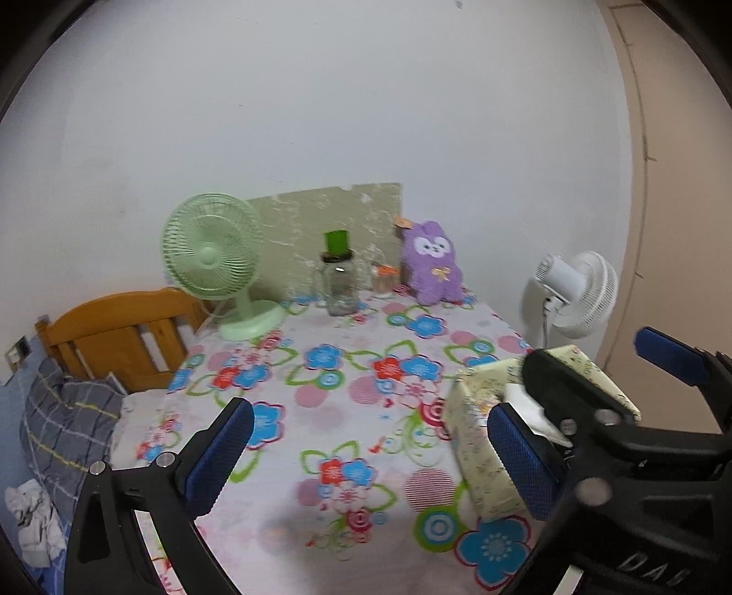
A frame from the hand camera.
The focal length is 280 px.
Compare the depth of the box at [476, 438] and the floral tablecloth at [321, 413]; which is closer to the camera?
box
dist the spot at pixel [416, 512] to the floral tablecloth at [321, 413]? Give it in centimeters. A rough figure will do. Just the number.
20
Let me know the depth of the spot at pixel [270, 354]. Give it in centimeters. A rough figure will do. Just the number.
53
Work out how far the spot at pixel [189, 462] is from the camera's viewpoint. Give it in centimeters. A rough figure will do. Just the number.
7
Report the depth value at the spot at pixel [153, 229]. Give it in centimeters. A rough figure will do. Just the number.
58
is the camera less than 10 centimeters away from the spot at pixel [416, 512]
No.
